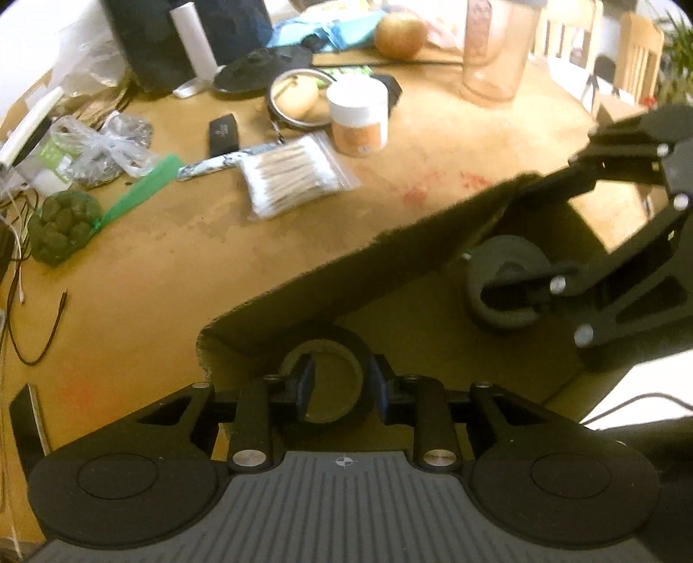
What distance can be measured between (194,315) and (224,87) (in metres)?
0.324

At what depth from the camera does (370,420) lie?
196 millimetres

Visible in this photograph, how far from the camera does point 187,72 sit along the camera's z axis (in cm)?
38.3

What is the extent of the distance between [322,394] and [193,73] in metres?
0.505

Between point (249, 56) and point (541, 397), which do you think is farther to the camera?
point (249, 56)

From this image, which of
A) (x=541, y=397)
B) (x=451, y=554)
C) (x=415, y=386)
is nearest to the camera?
(x=451, y=554)

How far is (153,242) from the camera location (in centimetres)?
27.9

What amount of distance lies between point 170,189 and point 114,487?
33.6cm

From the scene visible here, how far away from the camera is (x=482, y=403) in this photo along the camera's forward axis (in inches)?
3.31

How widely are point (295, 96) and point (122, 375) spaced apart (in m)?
0.318

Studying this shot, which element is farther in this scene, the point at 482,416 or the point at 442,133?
the point at 442,133

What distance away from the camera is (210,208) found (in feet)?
0.941

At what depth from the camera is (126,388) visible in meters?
0.223

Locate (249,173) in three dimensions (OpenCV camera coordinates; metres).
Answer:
(-0.083, -0.103, 0.266)

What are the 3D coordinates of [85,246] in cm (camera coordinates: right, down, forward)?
(-30.8, -5.2, 29.4)

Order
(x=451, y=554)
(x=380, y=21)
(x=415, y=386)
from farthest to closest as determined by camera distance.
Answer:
1. (x=380, y=21)
2. (x=415, y=386)
3. (x=451, y=554)

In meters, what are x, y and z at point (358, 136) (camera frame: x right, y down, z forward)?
(0.014, -0.139, 0.270)

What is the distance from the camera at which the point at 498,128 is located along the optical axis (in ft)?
0.987

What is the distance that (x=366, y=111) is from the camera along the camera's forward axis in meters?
0.244

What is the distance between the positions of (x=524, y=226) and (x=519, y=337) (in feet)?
0.266

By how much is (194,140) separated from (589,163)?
40.1 centimetres

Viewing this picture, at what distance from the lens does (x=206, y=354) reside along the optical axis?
0.151m
